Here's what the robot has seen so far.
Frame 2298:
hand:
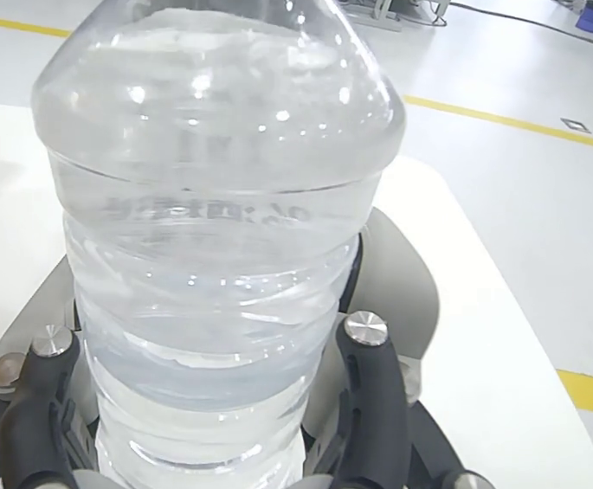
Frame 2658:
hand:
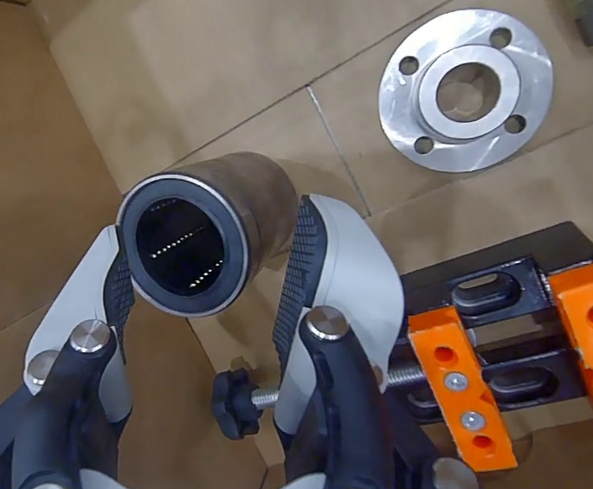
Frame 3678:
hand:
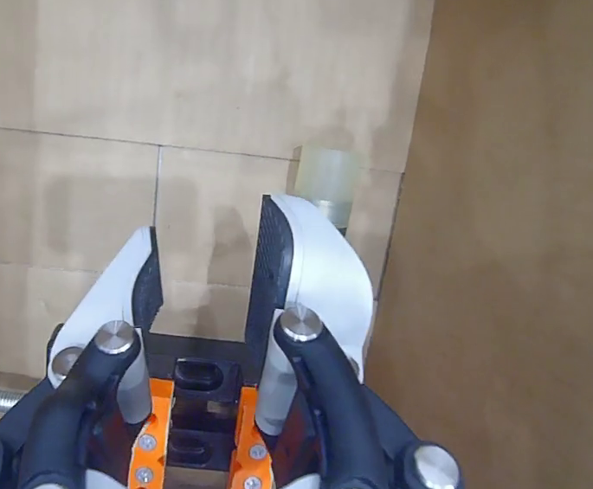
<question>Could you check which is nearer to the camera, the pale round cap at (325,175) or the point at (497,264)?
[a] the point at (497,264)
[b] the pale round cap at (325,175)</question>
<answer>a</answer>
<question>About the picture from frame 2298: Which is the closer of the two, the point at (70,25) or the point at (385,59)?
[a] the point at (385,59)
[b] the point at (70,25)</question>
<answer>b</answer>
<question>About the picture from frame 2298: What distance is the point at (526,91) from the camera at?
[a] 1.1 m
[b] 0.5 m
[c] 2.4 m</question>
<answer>c</answer>
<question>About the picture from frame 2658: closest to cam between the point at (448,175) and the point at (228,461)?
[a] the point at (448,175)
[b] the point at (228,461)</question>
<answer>a</answer>
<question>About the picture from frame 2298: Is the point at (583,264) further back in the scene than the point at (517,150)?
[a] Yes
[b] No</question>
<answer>b</answer>
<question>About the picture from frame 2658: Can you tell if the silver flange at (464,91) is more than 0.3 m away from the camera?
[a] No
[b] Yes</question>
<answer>a</answer>
